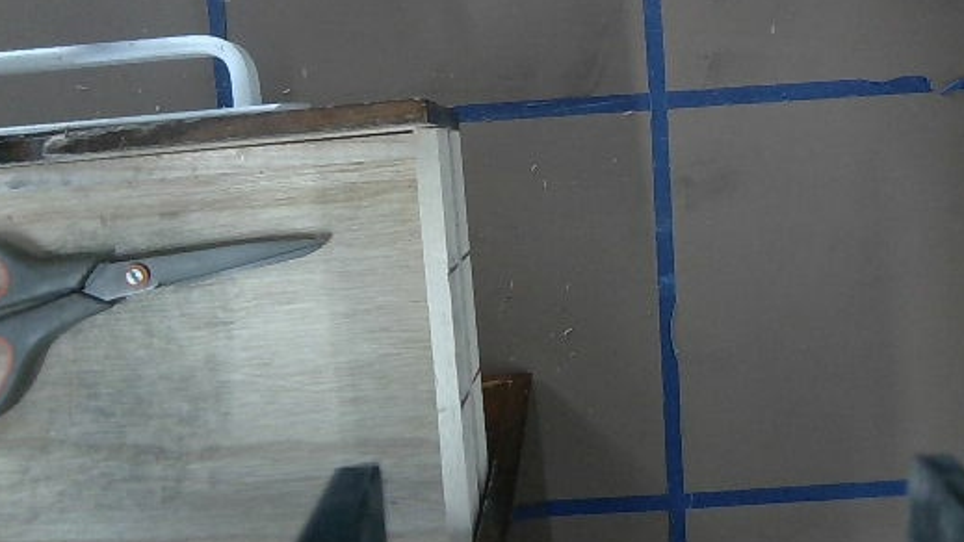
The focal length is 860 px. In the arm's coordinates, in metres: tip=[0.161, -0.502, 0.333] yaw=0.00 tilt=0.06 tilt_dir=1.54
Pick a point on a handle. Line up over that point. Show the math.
Handle: pixel (12, 344)
Going straight down, the gripper lands at: (601, 243)
Gap right in the image ≈ -0.255 m
Gap up in the image ≈ -0.020 m
Image right, in the arm's axes = (cos(yaw), sin(yaw)) = (cos(0.00), sin(0.00)) = (1.000, 0.000)
Image up, in the arm's axes = (-sin(yaw), cos(yaw)) = (0.000, 1.000)
Move = gap right × image right + gap up × image up = -0.255 × (1.000, 0.000) + (-0.020) × (0.000, 1.000) = (-0.255, -0.020) m
New position = tip + move = (0.161, -0.502) + (-0.255, -0.020) = (-0.094, -0.522) m
Length of the move = √((-0.255)² + (-0.020)²) = 0.256 m
Already lined up (within 0.02 m)? 0.256 ≥ 0.02, so no
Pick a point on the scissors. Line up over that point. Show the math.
Scissors: pixel (34, 297)
Going straight down, the gripper lands at: (601, 243)
Gap right in the image ≈ -0.245 m
Gap up in the image ≈ -0.001 m
Image right, in the arm's axes = (cos(yaw), sin(yaw)) = (cos(0.00), sin(0.00)) = (1.000, 0.000)
Image up, in the arm's axes = (-sin(yaw), cos(yaw)) = (0.000, 1.000)
Move = gap right × image right + gap up × image up = -0.245 × (1.000, 0.000) + (-0.001) × (0.000, 1.000) = (-0.245, -0.001) m
New position = tip + move = (0.161, -0.502) + (-0.245, -0.001) = (-0.084, -0.503) m
Length of the move = √((-0.245)² + (-0.001)²) = 0.245 m
Already lined up (within 0.02 m)? 0.245 ≥ 0.02, so no
